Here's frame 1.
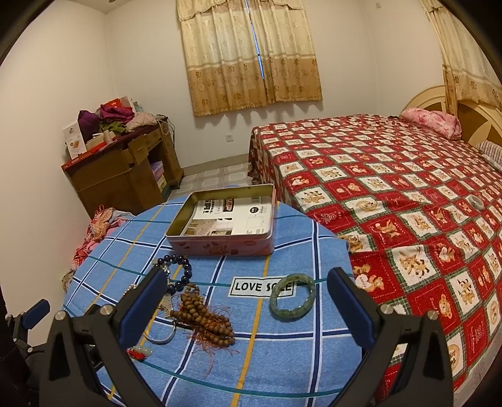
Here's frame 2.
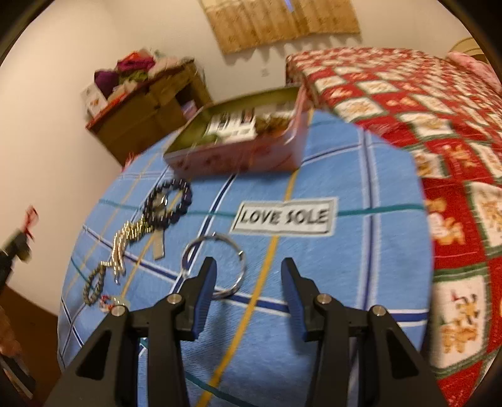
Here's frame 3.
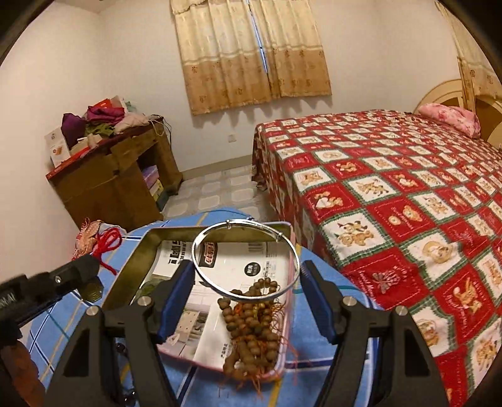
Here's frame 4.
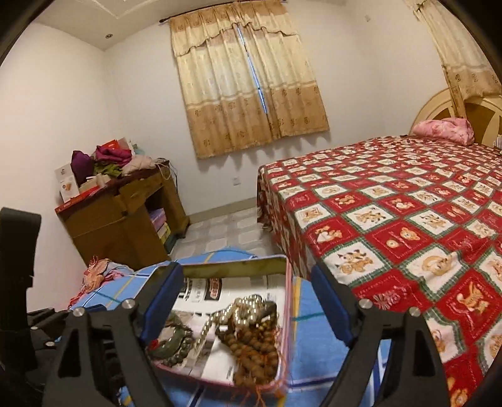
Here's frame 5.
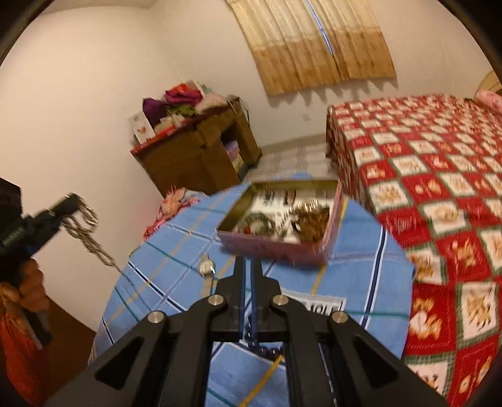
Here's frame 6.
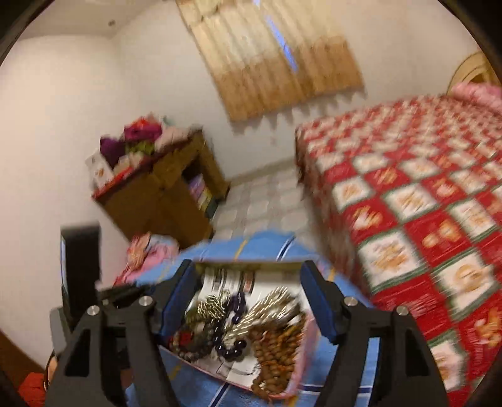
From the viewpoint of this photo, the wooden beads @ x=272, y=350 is 14 cm away.
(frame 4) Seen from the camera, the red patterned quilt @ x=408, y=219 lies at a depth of 26 cm.
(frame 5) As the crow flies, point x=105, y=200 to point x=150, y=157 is 48 cm.
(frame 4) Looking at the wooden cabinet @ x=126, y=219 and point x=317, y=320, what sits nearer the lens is point x=317, y=320.
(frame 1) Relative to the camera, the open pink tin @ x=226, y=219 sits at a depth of 41 cm.
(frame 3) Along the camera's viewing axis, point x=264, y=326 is 12 cm out.
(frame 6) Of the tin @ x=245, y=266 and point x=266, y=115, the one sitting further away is point x=266, y=115.
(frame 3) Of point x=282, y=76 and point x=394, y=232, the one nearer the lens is point x=394, y=232.
